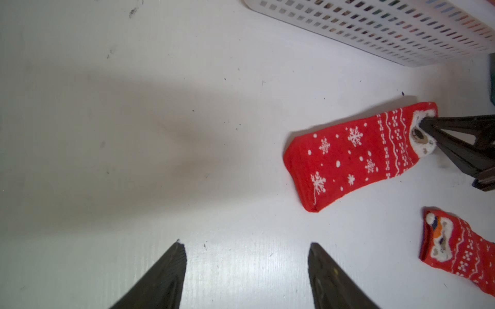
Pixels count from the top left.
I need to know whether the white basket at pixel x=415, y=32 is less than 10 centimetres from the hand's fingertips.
Nope.
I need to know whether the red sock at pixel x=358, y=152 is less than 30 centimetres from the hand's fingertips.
Yep.
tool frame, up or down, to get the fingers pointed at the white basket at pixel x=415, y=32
Up.
